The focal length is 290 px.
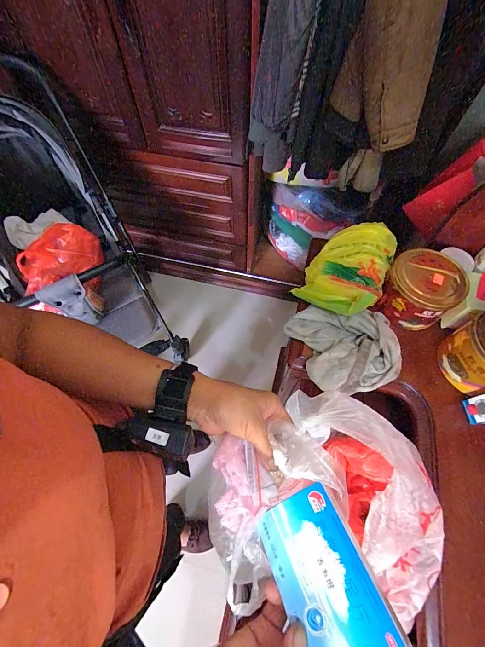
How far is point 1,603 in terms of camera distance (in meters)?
0.146

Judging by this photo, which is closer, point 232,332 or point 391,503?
point 391,503

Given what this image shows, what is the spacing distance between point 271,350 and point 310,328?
2.774ft

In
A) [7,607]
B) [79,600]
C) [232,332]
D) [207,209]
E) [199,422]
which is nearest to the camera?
[7,607]

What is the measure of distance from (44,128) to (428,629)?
4.408 ft

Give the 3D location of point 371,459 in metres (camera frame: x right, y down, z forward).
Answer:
(0.209, 0.221, 0.466)

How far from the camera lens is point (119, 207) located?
51.82 inches

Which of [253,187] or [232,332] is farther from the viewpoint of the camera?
[232,332]

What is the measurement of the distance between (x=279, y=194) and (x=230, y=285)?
0.516 m

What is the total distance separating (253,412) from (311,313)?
1.108ft

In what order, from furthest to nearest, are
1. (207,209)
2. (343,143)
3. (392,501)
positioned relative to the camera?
(207,209)
(343,143)
(392,501)

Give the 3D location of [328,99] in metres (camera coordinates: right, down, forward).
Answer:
(0.236, -0.616, 0.787)

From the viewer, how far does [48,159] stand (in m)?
0.928

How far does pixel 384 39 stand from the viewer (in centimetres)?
65.6

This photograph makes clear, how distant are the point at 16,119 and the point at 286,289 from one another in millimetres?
1165

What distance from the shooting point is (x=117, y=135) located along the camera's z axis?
39.68 inches

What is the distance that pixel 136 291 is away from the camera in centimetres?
102.2

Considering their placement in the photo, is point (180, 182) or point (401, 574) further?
point (180, 182)

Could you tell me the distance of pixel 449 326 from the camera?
1.950ft

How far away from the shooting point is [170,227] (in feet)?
4.471

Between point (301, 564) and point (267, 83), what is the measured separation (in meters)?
1.031

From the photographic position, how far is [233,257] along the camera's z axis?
4.756 feet

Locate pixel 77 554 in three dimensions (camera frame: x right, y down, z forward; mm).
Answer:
(-106, 148, 184)
